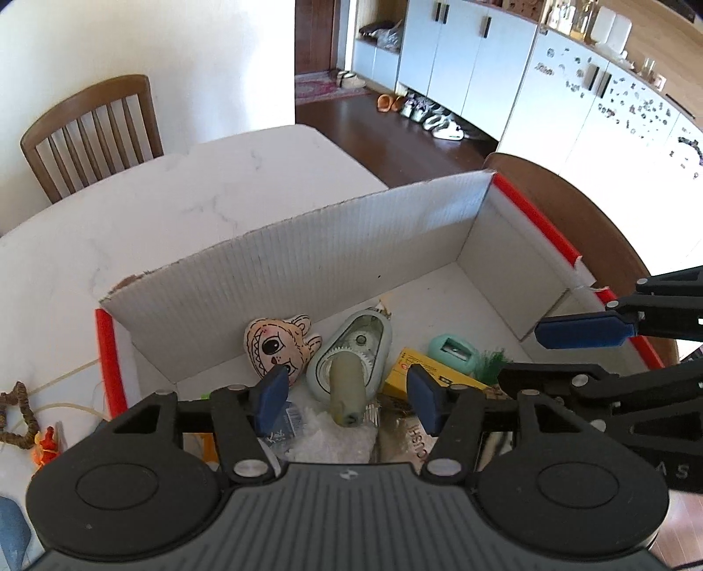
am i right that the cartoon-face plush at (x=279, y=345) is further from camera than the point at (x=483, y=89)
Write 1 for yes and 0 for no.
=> 0
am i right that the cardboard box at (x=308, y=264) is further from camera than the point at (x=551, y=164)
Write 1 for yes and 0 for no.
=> 0
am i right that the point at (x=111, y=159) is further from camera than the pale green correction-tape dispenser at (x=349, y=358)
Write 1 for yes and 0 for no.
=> 1
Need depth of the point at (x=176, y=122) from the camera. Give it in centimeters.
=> 91.3 cm
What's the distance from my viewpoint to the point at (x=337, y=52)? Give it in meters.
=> 2.379 m
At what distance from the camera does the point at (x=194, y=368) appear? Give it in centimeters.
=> 21.9 cm
